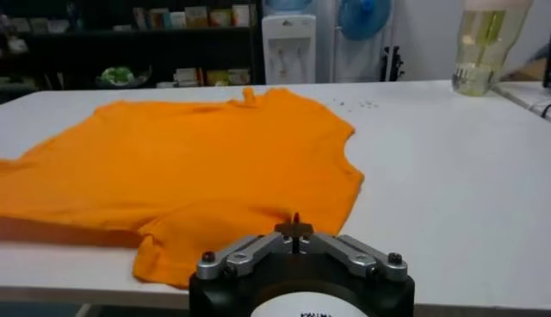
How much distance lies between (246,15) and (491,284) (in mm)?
1727

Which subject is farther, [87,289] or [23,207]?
[23,207]

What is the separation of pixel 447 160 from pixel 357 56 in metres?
1.685

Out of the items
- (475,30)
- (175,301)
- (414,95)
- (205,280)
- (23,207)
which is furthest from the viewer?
(414,95)

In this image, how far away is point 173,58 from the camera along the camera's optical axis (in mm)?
2041

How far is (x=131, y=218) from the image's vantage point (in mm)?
310

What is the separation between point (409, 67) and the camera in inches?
74.81

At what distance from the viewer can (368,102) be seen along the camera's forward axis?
0.597 meters

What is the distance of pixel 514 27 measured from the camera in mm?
517

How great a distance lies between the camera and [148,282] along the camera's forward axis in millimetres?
250

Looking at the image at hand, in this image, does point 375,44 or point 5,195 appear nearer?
point 5,195

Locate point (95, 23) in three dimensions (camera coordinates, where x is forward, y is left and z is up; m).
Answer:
(1.988, 1.287, 0.968)

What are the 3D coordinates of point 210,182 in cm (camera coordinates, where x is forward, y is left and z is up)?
(37.4, 8.9, -2.7)

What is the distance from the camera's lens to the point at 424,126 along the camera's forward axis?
0.489 metres

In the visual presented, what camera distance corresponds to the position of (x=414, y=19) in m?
1.759

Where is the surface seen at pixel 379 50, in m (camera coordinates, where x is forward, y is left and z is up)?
(1.864, -0.661, 0.728)

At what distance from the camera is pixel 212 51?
199.2cm

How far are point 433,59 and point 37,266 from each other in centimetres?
216.3

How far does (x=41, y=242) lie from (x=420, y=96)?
0.675 m

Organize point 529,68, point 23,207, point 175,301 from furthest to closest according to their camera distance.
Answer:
point 529,68 → point 23,207 → point 175,301

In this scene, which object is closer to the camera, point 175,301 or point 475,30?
point 175,301

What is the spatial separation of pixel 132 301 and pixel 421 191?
1.058 feet

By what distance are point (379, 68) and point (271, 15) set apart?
79.5 cm
